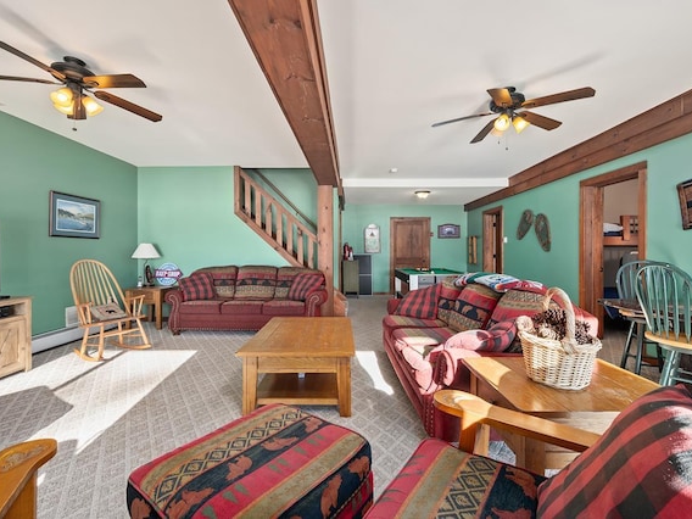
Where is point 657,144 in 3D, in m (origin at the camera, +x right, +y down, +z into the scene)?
(3.00, -1.11, 3.10)

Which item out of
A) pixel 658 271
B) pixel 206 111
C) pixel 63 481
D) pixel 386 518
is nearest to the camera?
pixel 386 518

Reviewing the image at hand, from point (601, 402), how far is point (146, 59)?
3164 mm

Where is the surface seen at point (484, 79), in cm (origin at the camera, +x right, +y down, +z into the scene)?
(106, -138, 243)

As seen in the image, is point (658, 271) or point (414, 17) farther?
point (658, 271)

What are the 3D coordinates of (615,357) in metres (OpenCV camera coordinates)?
(2.78, 1.01, 3.31)

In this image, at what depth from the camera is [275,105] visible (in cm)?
285

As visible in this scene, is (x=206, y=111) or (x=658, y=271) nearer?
(x=658, y=271)

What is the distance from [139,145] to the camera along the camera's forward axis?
157 inches

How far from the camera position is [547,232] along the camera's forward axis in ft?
15.9

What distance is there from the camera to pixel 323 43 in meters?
1.98

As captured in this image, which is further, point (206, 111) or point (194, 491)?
point (206, 111)

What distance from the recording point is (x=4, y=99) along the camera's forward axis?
2.79 meters

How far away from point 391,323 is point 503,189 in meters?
4.48

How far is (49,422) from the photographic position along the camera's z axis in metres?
1.96

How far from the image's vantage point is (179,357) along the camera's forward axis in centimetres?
320

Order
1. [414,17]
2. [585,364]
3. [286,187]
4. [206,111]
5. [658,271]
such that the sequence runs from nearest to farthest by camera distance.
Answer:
[585,364], [414,17], [658,271], [206,111], [286,187]

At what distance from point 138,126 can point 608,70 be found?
14.2 feet

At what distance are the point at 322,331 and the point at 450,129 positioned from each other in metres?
2.54

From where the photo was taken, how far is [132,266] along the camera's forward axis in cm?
491

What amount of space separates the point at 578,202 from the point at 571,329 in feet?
12.7

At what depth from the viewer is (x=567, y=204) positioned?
14.5ft

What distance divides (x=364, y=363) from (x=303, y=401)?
3.69 ft
